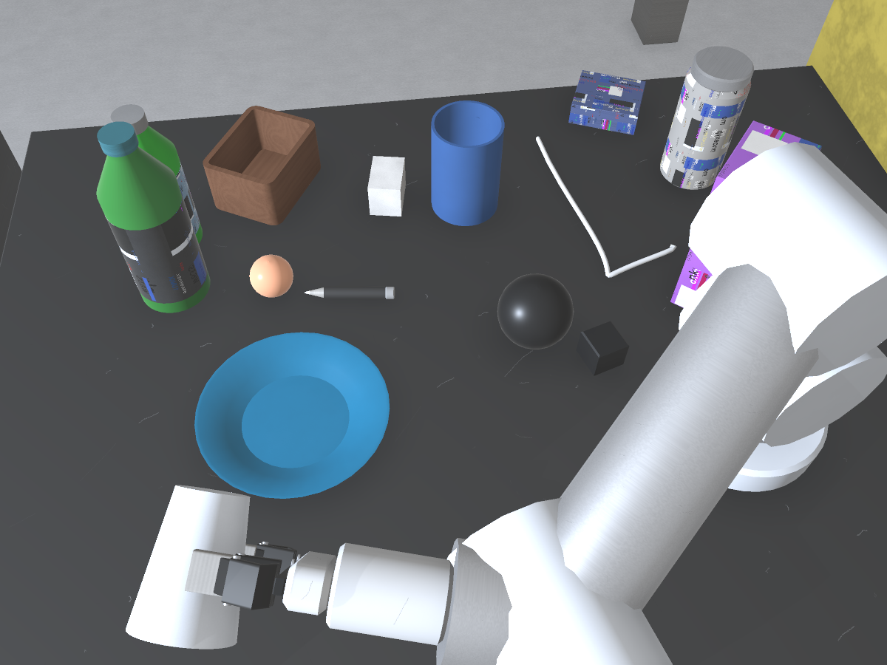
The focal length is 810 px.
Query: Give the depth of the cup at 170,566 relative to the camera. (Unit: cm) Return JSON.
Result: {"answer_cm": 50}
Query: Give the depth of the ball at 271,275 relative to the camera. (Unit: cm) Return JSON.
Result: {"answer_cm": 79}
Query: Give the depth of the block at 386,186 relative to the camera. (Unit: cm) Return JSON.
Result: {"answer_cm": 87}
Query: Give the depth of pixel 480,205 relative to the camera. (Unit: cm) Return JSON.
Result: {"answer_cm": 87}
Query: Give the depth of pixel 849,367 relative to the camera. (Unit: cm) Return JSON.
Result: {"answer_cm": 57}
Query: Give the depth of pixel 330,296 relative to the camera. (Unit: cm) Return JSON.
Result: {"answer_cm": 82}
